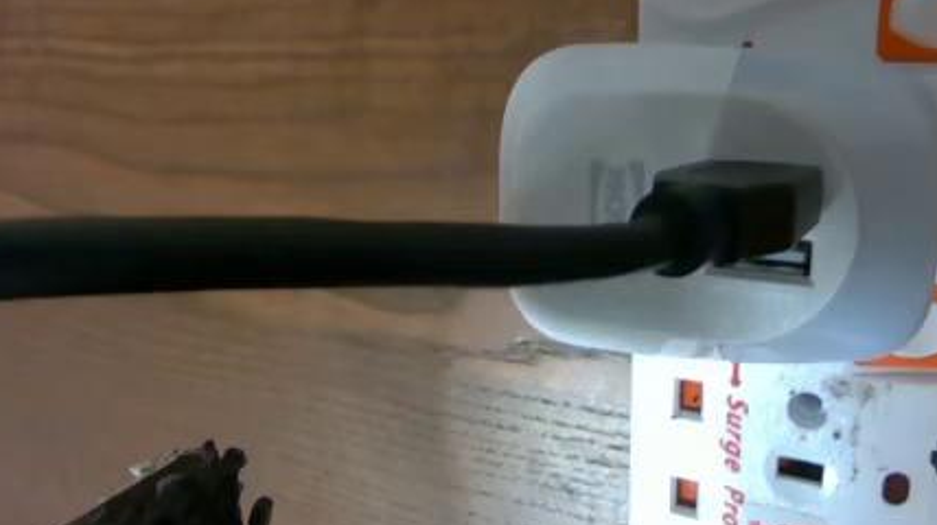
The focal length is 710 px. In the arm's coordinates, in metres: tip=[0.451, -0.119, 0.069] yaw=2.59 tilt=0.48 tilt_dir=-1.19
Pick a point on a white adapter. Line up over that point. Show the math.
White adapter: pixel (625, 112)
Where the gripper would land: (669, 365)
Error right in the image: about 0.001 m
Error up in the image: about 0.050 m
Image right, in the arm's axes = (cos(yaw), sin(yaw)) = (cos(2.59), sin(2.59)) = (-0.852, 0.524)
Image up, in the arm's axes = (-sin(yaw), cos(yaw)) = (-0.524, -0.852)
Move = error right * image right + error up * image up = 0.001 * (-0.852, 0.524) + 0.050 * (-0.524, -0.852) = (-0.027, -0.042) m
New position = tip + move = (0.451, -0.119) + (-0.027, -0.042) = (0.424, -0.161) m
Length of the move = sqrt((-0.027)^2 + (-0.042)^2) = 0.050 m
Already lined up (within 0.02 m)? 0.050 >= 0.02, so no
